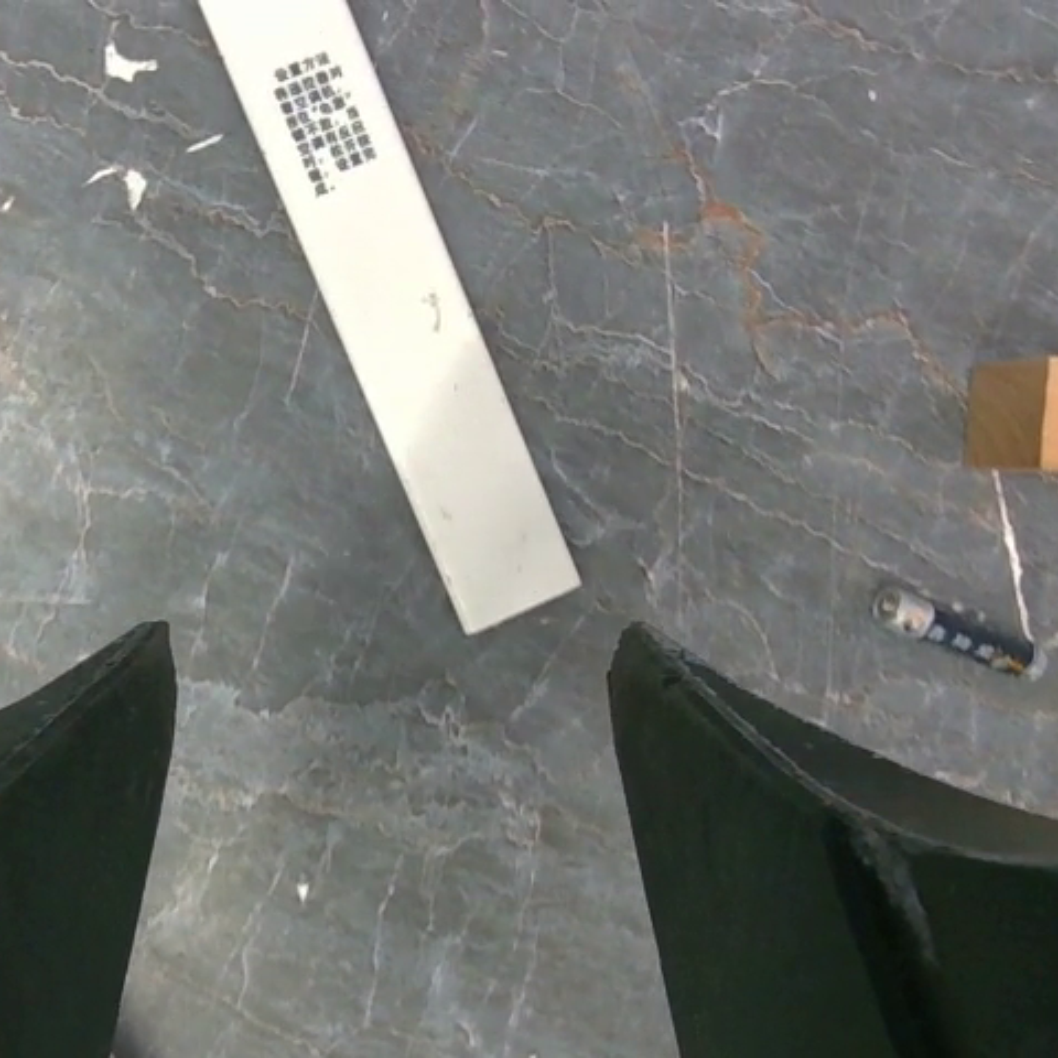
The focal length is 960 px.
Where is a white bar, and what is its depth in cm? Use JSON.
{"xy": [358, 210], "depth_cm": 20.2}
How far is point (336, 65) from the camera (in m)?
0.199
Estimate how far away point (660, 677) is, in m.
0.119
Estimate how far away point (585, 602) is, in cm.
22.0
